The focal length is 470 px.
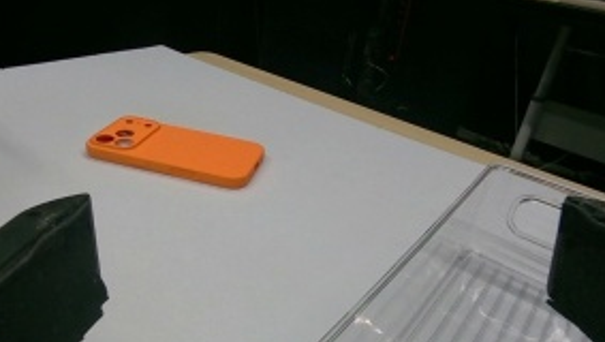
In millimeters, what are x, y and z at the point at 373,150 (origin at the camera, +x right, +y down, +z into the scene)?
(73, -21, 488)

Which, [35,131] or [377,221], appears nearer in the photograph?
[377,221]

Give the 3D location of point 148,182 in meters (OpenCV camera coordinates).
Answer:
(-0.128, 0.010, 0.379)

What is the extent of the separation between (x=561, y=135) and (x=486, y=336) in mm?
1578

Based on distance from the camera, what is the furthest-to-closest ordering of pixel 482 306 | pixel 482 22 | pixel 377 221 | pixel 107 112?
pixel 482 22 > pixel 107 112 > pixel 377 221 > pixel 482 306

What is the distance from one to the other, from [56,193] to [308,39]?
1491 millimetres

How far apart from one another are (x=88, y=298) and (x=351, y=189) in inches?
13.41

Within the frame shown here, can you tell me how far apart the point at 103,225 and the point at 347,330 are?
21.9cm

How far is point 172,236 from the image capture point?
0.322 metres

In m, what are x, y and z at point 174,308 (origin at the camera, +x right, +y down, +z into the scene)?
(-0.075, 0.080, 0.265)

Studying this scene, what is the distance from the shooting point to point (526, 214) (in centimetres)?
32.1

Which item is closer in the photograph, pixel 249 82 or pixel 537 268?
pixel 537 268

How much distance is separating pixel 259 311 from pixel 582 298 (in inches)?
8.36

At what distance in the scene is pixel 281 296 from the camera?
286 mm

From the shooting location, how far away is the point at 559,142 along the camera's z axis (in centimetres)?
164.3

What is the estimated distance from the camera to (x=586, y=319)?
8.2 cm

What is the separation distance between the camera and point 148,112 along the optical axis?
499mm

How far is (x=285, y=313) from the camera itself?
0.273m

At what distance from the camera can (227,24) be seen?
157.1cm

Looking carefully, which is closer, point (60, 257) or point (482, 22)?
point (60, 257)

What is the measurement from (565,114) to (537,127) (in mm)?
93

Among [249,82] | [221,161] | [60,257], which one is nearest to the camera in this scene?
[60,257]

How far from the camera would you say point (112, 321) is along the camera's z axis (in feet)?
0.818
